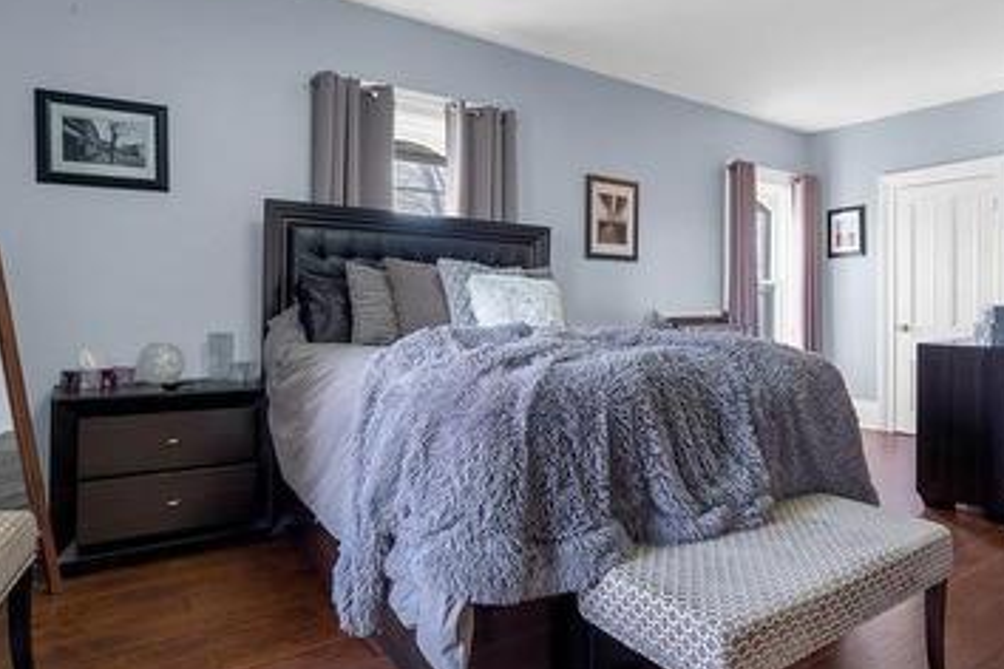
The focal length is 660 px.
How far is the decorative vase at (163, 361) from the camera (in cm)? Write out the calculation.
Edges: (135, 364), (185, 364)
Real size ~ 20.1 cm
Size in the image = 185 - 135 = 50 px
Depth = focal length * real size / size in the image = 660 * 20.1 / 50 = 265.3 cm
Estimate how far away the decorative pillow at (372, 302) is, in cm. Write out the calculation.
Edges: (368, 262), (376, 345)
Real size ~ 37.2 cm
Size in the image = sqrt((376 - 368)**2 + (345 - 262)**2) = 83 px
Depth = focal length * real size / size in the image = 660 * 37.2 / 83 = 295.8 cm
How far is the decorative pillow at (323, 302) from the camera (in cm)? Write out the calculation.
Edges: (323, 272), (323, 343)
Real size ~ 31.7 cm
Size in the image = 343 - 272 = 71 px
Depth = focal length * real size / size in the image = 660 * 31.7 / 71 = 294.7 cm
